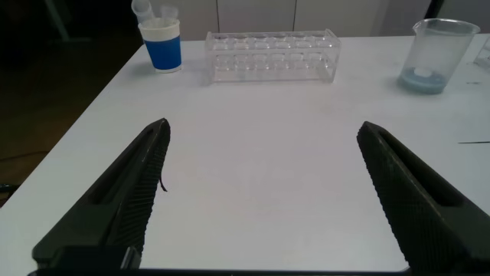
Input: Looking at the white-and-blue paper cup, how wide is it?
Output: ~63 millimeters
Input: How far does the camera sit from the white-and-blue paper cup?
Output: ~460 millimeters
